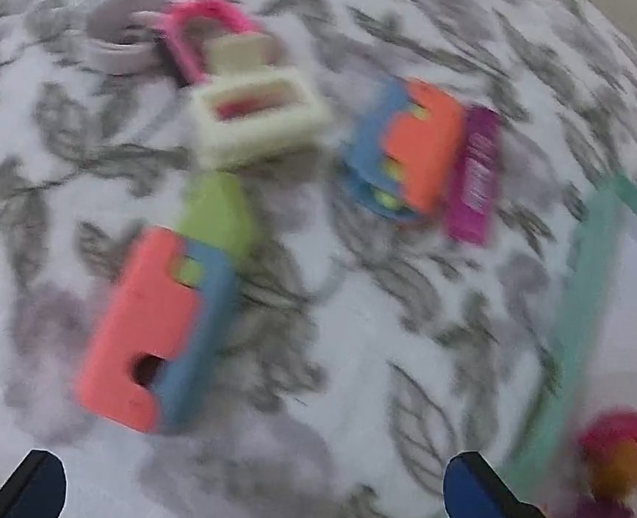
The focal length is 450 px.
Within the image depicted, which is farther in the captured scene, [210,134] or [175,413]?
[210,134]

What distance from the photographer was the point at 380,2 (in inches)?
9.91

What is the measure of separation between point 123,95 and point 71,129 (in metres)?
0.030

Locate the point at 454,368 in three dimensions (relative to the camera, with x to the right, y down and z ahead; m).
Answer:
(0.058, 0.044, 0.179)

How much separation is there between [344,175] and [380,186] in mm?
24

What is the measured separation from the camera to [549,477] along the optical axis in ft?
0.554

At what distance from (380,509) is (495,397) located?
0.069 metres

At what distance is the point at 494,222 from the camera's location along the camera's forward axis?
208 mm

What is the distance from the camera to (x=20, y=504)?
68 mm

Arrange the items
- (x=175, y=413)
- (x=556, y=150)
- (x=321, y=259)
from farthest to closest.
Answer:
(x=556, y=150) > (x=321, y=259) > (x=175, y=413)

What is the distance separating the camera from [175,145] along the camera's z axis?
0.625 ft

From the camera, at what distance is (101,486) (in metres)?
0.137

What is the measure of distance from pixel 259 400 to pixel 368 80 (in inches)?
6.57

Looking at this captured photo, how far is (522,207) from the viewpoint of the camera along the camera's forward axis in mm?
216

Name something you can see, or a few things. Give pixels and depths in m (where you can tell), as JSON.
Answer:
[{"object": "pink ring", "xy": [199, 28]}, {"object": "pink-and-blue block", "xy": [159, 329], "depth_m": 0.144}, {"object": "magenta tube", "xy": [472, 175], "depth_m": 0.203}, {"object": "cream hair clip", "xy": [254, 116], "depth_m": 0.184}, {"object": "orange-and-blue block", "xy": [408, 145], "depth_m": 0.188}]

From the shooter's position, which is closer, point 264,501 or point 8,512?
point 8,512

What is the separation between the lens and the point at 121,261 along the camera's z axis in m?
0.168

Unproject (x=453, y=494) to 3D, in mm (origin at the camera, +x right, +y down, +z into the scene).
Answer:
(37, 58, 101)
